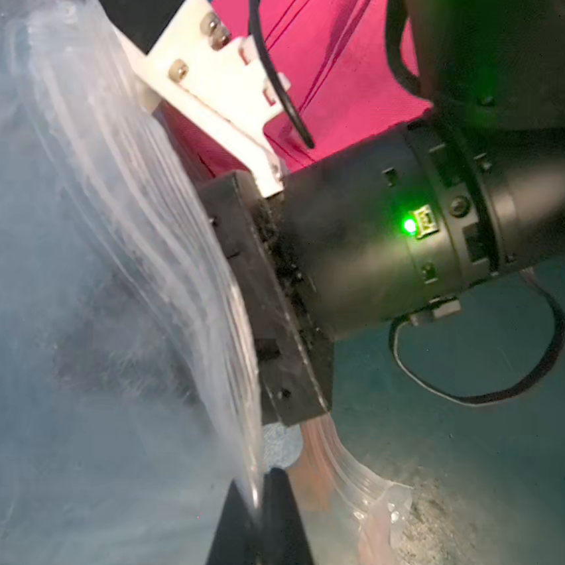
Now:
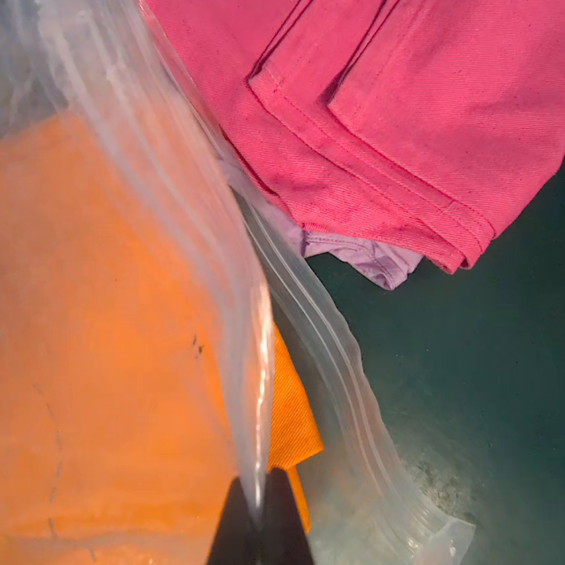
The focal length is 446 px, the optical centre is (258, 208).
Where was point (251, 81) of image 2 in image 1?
hidden
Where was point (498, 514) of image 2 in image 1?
[460, 499]
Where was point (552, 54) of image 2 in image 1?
hidden
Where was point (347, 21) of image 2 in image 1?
[308, 51]
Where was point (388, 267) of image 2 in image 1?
hidden
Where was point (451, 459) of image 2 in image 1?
[415, 448]
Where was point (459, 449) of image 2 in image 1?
[422, 439]
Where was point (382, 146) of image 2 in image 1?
hidden
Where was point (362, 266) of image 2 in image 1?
hidden
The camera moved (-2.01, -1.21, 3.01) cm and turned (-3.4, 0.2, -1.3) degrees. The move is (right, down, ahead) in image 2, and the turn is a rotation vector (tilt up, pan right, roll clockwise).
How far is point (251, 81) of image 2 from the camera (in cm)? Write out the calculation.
In image 1: hidden, so can't triangulate
Depth by eye ≈ 28.5 cm
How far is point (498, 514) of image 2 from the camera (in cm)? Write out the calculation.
In image 1: (460, 499)
Lens distortion: small, but non-square pixels can throw off triangulation
Depth by eye ≈ 28.2 cm
